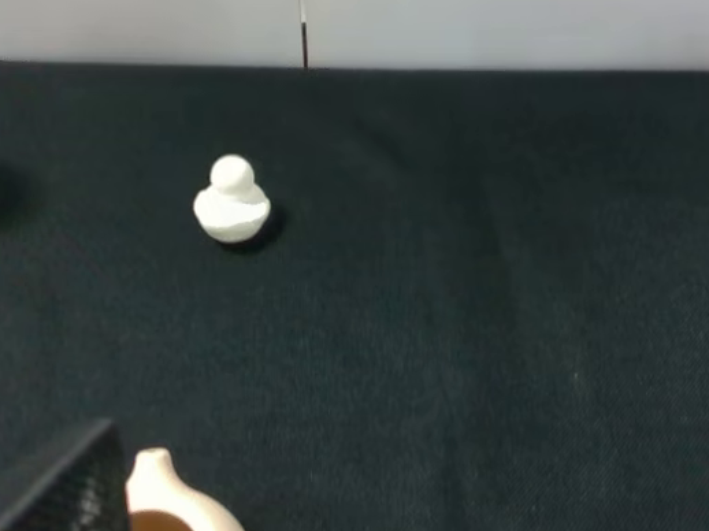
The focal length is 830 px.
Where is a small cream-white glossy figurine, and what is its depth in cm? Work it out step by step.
Location: (233, 207)
Edges: (212, 170), (248, 239)
Size in pixels = √((248 − 212)² + (239 − 170)²) = 78 px
Physical size ≈ 4.7 cm
Distance = focal length × physical size / size in pixels = 830 × 4.7 / 78 = 50.0 cm
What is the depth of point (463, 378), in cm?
46.3
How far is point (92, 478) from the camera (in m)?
0.114
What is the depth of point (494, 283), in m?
0.513
